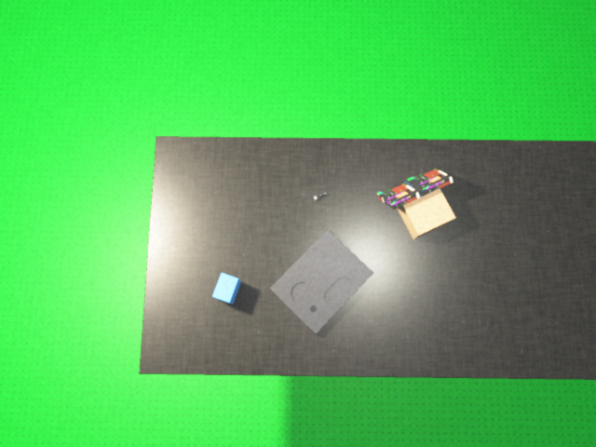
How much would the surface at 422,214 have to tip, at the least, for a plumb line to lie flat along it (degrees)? 90
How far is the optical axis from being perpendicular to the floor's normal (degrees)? 78
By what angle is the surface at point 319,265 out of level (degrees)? 0
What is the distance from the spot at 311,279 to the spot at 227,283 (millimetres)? 176
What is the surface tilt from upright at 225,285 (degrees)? 90
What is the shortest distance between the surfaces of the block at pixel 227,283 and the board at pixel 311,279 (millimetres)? 63
